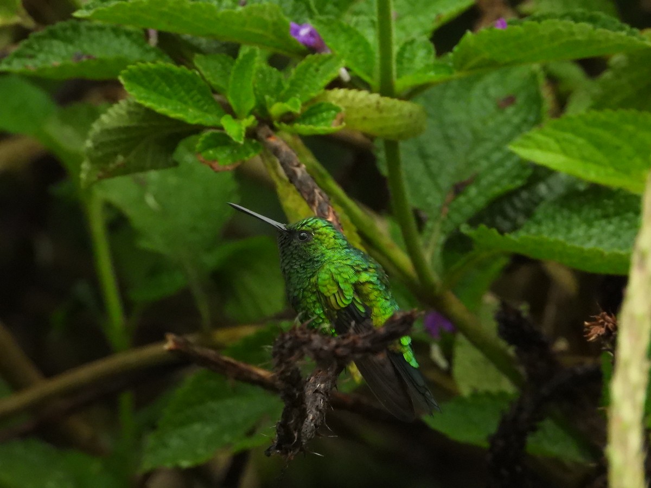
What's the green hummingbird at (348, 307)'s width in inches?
0.9 inches.

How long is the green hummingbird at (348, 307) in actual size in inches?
2.9 inches.

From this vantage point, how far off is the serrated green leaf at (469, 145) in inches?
15.0 inches.

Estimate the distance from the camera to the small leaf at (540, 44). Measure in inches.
11.6 inches.

